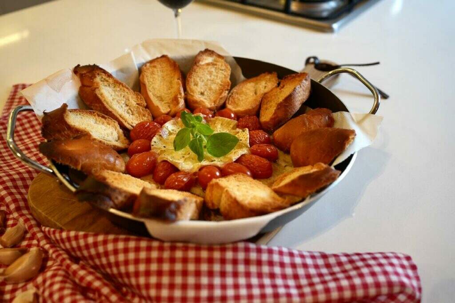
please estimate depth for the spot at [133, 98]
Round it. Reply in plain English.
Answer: Looks like 62 cm.
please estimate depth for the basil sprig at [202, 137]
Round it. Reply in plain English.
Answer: Looks like 54 cm.
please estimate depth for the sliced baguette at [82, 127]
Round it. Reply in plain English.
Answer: Looks like 55 cm.
